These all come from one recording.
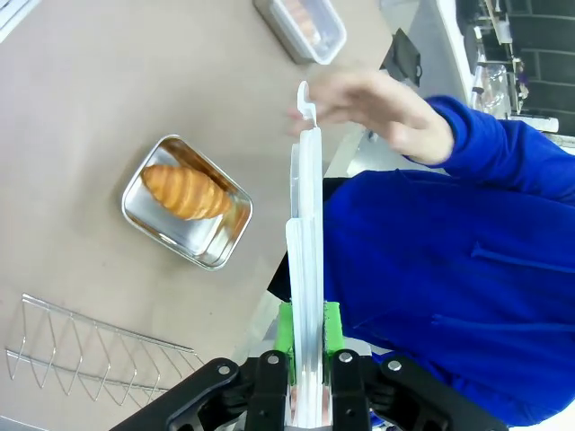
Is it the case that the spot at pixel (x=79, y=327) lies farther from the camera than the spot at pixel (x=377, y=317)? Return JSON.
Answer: {"result": false}
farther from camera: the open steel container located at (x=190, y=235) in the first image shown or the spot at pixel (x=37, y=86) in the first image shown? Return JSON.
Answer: {"result": "open steel container located at (x=190, y=235) in the first image shown"}
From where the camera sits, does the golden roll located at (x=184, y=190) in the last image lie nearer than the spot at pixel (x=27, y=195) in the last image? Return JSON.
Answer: {"result": false}
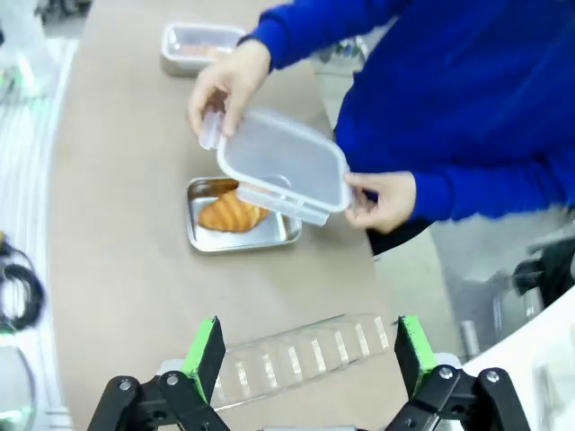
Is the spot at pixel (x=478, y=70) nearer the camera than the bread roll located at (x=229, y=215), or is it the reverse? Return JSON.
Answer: {"result": "spot at pixel (x=478, y=70)"}
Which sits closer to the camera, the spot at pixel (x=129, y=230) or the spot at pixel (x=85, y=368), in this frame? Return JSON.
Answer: {"result": "spot at pixel (x=85, y=368)"}
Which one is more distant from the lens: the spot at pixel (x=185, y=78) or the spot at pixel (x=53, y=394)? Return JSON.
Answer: {"result": "spot at pixel (x=185, y=78)"}
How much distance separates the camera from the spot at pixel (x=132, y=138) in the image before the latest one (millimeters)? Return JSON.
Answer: {"result_mm": 394}
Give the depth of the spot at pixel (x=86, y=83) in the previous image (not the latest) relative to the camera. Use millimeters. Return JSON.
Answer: {"result_mm": 332}
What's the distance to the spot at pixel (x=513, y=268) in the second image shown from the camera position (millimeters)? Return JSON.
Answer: {"result_mm": 2054}
